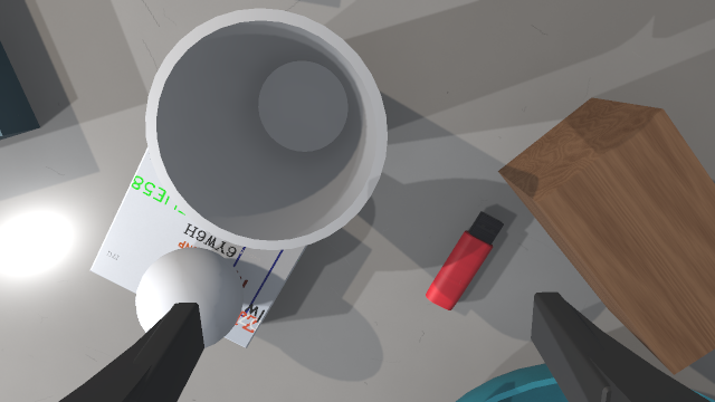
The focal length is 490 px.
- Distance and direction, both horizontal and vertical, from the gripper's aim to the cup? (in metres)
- Needs 0.044 metres left and 0.026 metres up to point at the cup.
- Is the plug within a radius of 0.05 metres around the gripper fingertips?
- nope
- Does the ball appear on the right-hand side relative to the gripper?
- nope
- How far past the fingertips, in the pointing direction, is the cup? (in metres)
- I'd say 0.126 metres.
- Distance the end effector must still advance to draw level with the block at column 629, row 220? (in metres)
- Roughly 0.073 metres ahead of the tips.
